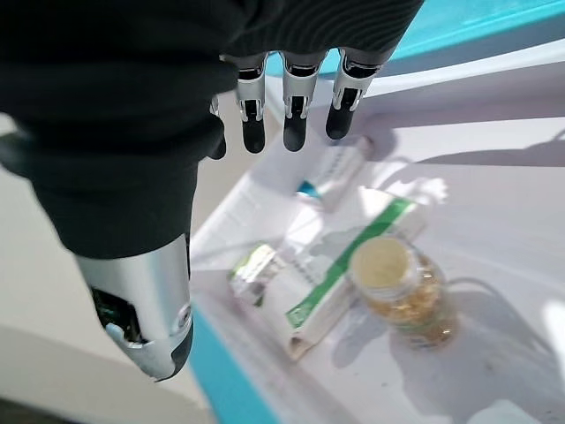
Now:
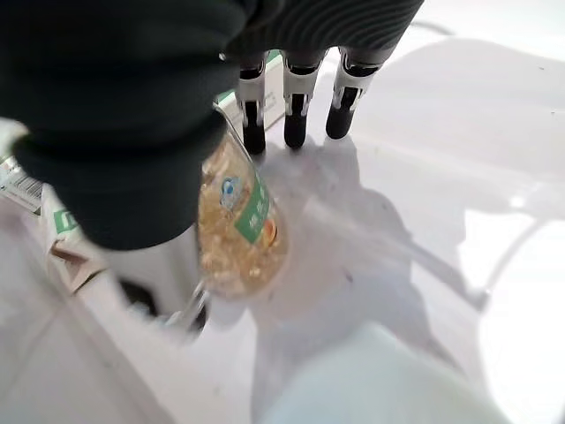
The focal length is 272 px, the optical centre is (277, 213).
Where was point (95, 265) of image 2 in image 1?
[306, 344]
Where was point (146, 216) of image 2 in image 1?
on the gripper
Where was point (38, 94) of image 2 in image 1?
on the gripper
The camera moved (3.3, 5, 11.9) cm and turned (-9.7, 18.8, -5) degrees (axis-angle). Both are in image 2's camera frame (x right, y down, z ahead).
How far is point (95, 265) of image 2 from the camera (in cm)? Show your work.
In image 1: (306, 344)
Lens distortion: small
Without the rotation = (306, 344) rotated by (9.7, -18.8, 5) degrees = (207, 291)
Parallax in x = 207 - 95 = 112 px
Pixels from centre = 207 - 277 = -70 px
Depth = (focal length * move right - pixels from centre * move ahead) / parallax = (272 * 3.3 - (-70) * 11.9) / 112 = (897.6 - (-833)) / 112 = 1730.6 / 112 = 15.5 cm
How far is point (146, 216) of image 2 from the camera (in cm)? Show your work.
In image 1: it moves with the camera, so can't triangulate
Depth by eye: about 5.4 cm
